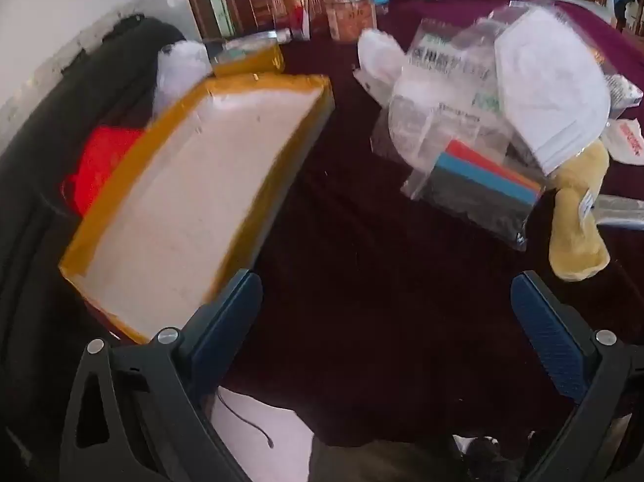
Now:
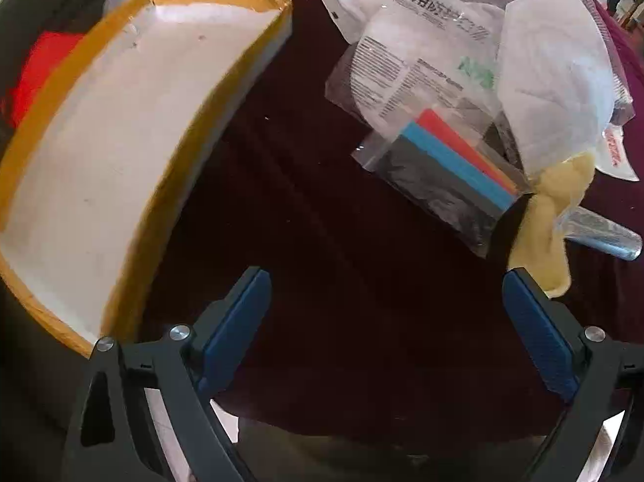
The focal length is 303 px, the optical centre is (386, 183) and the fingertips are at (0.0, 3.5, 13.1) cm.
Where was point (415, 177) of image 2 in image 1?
[452, 196]
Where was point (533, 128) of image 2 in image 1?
[542, 134]
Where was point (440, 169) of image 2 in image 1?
[472, 185]
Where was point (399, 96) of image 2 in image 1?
[430, 137]
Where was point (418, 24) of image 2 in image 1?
[433, 77]
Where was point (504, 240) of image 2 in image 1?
[540, 234]
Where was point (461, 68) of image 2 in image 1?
[474, 103]
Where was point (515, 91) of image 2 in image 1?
[518, 108]
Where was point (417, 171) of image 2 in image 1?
[454, 191]
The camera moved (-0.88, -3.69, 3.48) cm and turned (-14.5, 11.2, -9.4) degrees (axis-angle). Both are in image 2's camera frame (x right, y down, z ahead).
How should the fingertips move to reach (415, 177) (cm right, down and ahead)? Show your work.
In image 1: (452, 196)
Lens distortion: small
With the camera's turn undone = (452, 196) rotated by (14.5, -11.2, 9.4) degrees = (396, 125)
Disparity in y = 125 − 177 = -52 px
Pixels from centre = 125 − 183 = -58 px
Depth = (focal length × move down − pixels from centre × move ahead) / disparity = (303 × (-3.69) − (-58) × 3.48) / (-52) = (-1118.07 − (-201.84)) / (-52) = -916.23 / (-52) = 17.6 cm
Right of the camera = (x − centre x) × depth / focal length = (415 − 386) × 17.6 / 303 = 1.7 cm
Down from the camera = (y − centre y) × depth / focal length = (177 − 183) × 17.6 / 303 = -0.3 cm
Offset = (right, down, depth) − fingertips = (1.7, -0.3, 17.6) − (0.0, 3.5, 13.1) = (1.7, -3.8, 4.5) cm
Would closing now pinch that exact spot? no
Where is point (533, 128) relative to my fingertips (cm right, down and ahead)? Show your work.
In image 1: (542, 134)
Lens distortion: large, but it mostly cancels out here
With the camera's turn undone = (542, 134) rotated by (14.5, -11.2, 9.4) degrees = (492, 80)
Disparity in y = 80 − 128 = -48 px
Pixels from centre = 80 − 183 = -103 px
Depth = (focal length × move down − pixels from centre × move ahead) / disparity = (303 × (-3.69) − (-103) × 3.48) / (-48) = (-1118.07 − (-358.44)) / (-48) = -759.63 / (-48) = 15.8 cm
Right of the camera ≈ 8.4 cm
Down from the camera ≈ -3.2 cm
Offset = (right, down, depth) − fingertips = (8.4, -3.2, 15.8) − (0.0, 3.5, 13.1) = (8.4, -6.7, 2.7) cm
Would closing now pinch that exact spot? no
